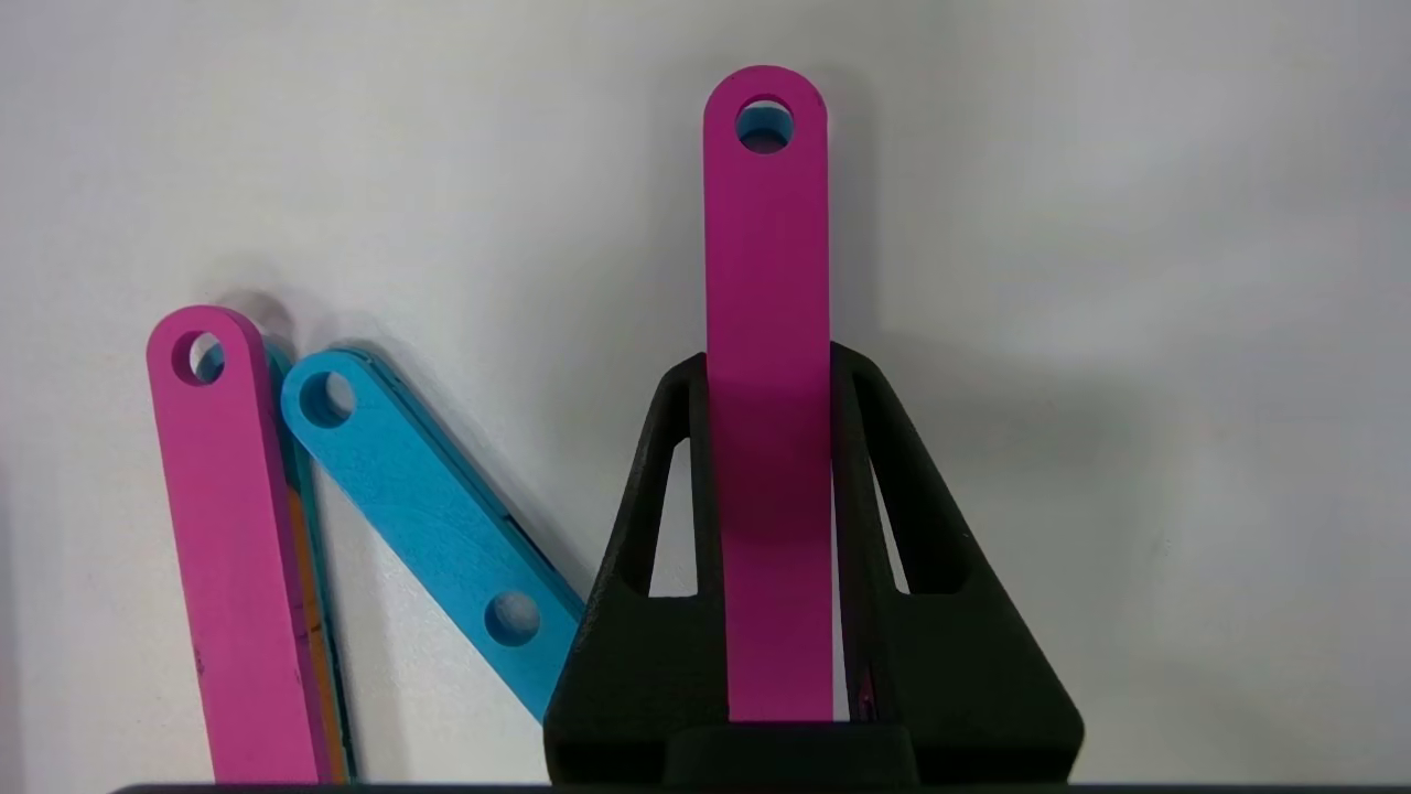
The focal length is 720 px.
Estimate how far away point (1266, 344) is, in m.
0.120
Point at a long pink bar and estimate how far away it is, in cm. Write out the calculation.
Pixel: (766, 189)
Edge pixels: (709, 394), (829, 393)
Apparent span = sqrt((829 - 709)^2 + (394 - 393)^2) = 120 px
Physical span ≈ 1.9 cm
Distance = focal length * physical span / apparent span = 720 * 1.9 / 120 = 11.4 cm
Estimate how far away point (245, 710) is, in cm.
12.5
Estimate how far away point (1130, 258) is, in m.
0.122
